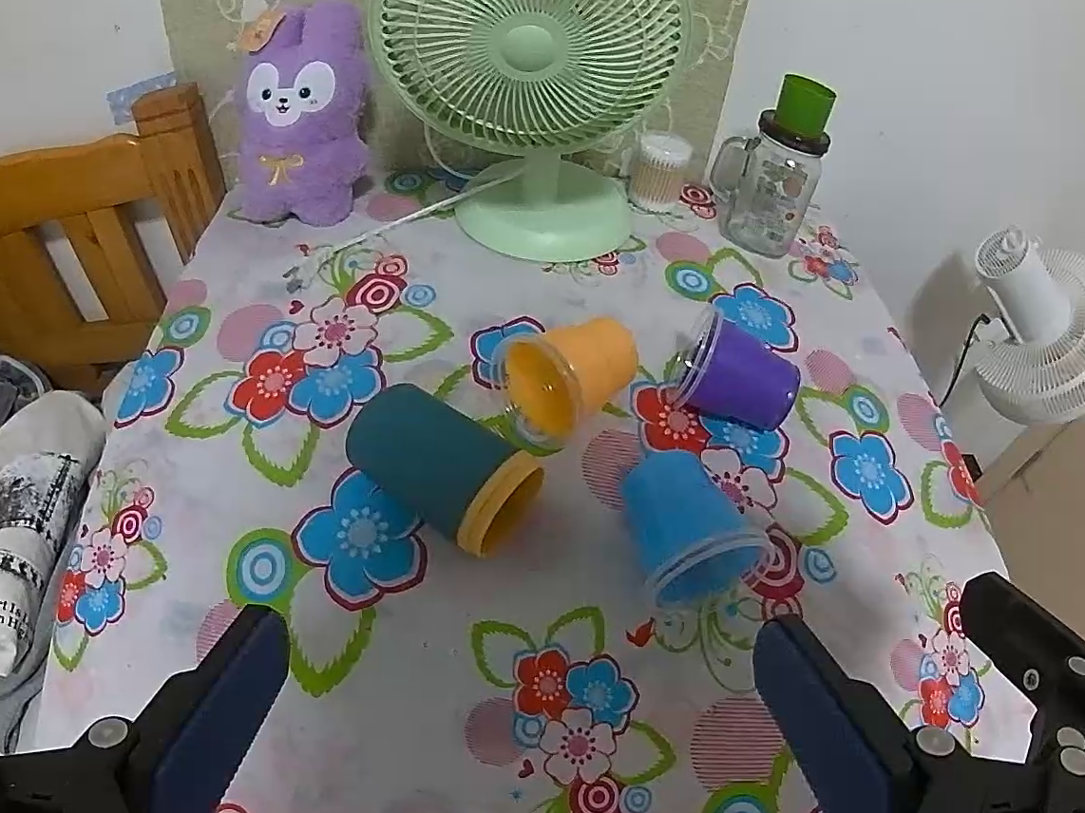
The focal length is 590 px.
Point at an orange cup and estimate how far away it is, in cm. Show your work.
Position in the image: (558, 376)
Endpoints: (513, 409), (614, 319)
Span in the image = √((614 - 513)² + (409 - 319)²) = 135 px
Real span ≈ 9.4 cm
Depth = focal length · real span / span in the image = 590 · 9.4 / 135 = 41.1 cm
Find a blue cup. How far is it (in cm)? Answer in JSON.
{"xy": [694, 543], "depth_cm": 28.3}
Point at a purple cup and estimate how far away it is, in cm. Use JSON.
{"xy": [732, 376], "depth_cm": 37.2}
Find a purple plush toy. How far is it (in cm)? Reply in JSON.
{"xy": [304, 157], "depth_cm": 47.3}
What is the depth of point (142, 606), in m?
0.31
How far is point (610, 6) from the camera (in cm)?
28.6
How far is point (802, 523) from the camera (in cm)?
37.0
